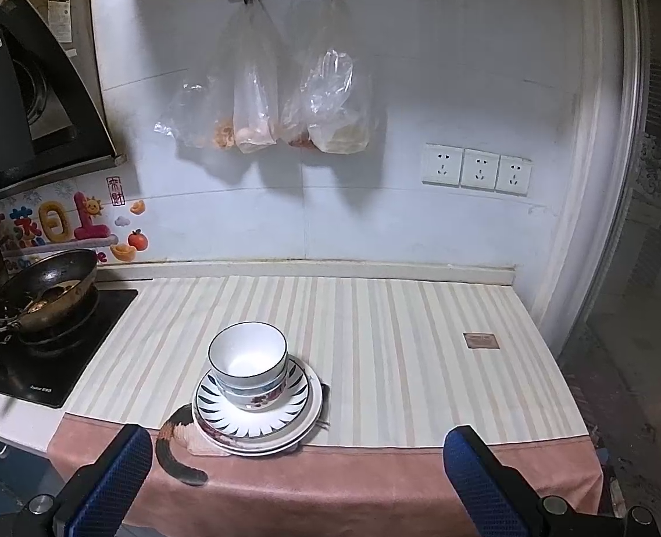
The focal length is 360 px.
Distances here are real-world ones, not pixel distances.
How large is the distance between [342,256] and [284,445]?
50.5 cm

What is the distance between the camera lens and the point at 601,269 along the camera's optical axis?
2.035 feet

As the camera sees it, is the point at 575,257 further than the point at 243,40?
Yes

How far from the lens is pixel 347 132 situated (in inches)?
23.80

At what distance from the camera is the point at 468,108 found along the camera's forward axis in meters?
0.666

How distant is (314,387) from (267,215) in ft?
1.419

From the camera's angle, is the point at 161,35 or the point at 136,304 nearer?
the point at 161,35

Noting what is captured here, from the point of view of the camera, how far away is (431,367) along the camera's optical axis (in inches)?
24.49

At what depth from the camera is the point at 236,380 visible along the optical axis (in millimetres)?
445

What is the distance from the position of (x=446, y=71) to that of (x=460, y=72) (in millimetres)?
30

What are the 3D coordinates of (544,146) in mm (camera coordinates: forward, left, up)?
(687, -489, 298)

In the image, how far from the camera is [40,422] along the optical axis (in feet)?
1.517

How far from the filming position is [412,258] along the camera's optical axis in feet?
2.826

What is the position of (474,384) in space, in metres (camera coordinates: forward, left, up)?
(0.585, -0.263, -0.197)

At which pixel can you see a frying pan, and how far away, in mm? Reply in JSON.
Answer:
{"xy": [46, 289], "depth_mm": 718}

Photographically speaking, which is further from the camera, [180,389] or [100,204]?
[100,204]

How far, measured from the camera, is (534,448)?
1.504 ft

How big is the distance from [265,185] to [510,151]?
0.552 m
